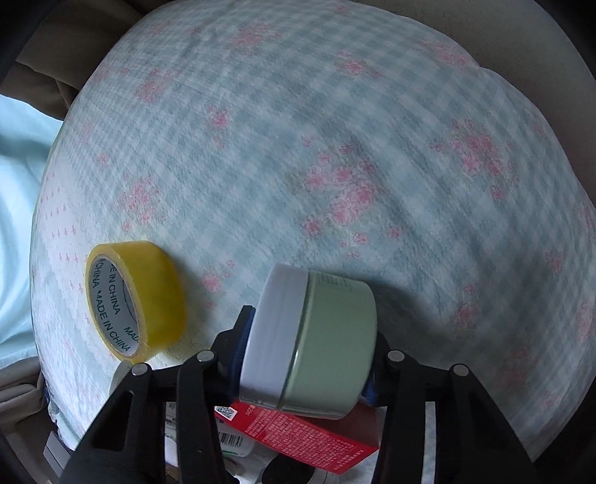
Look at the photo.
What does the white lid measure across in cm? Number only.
1.6
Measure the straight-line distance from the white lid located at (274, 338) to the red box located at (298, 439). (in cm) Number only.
8.5
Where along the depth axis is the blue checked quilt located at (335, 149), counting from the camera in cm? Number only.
11.6
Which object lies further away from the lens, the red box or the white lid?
red box
